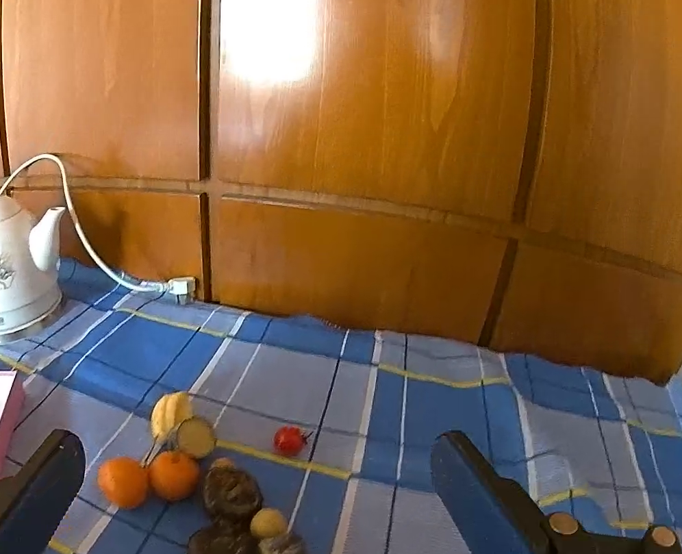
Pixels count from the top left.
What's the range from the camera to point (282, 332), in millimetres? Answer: About 505 millimetres
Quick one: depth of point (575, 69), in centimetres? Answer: About 39.6 centimetres
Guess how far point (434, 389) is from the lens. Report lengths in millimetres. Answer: About 449 millimetres
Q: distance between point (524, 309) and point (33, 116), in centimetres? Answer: About 75.9 centimetres
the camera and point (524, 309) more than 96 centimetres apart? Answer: No
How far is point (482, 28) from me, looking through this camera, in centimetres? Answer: About 39.5 centimetres
